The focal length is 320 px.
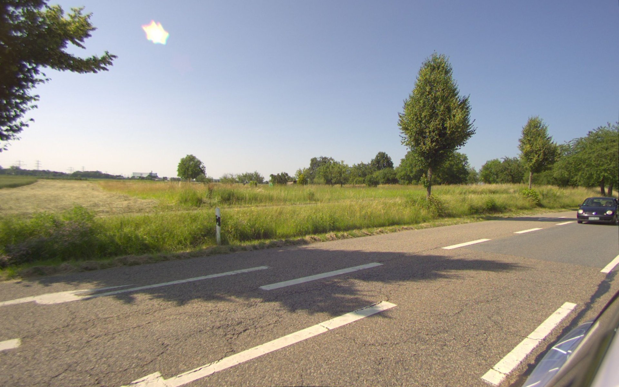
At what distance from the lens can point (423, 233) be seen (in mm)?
12062

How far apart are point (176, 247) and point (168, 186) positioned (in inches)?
333

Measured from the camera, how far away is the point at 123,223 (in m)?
8.28

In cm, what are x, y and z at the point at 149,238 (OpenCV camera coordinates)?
(-428, 129, 877)

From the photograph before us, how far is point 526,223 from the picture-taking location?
16.8 meters

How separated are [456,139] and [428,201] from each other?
3889mm

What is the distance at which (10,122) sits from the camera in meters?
7.38

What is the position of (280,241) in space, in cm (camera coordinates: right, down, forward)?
(-71, 144, 928)

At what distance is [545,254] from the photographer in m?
8.00

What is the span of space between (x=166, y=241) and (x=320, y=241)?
15.1ft

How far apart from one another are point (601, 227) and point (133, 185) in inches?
1325

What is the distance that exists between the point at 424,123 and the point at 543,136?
65.9 ft

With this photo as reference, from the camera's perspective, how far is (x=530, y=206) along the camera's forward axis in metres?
29.8

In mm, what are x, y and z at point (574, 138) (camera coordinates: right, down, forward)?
(42576, -7772, 50545)

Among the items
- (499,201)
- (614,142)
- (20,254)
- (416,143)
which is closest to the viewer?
(20,254)

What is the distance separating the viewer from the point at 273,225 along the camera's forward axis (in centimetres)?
1173

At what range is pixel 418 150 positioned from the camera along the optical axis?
20.0 metres

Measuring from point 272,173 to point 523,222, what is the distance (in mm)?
60836

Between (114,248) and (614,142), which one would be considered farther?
(614,142)

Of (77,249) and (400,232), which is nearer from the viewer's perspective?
(77,249)

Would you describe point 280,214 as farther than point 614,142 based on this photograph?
No

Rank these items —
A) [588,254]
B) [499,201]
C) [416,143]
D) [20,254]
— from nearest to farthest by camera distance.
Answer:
[20,254], [588,254], [416,143], [499,201]

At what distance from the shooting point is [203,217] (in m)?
10.2
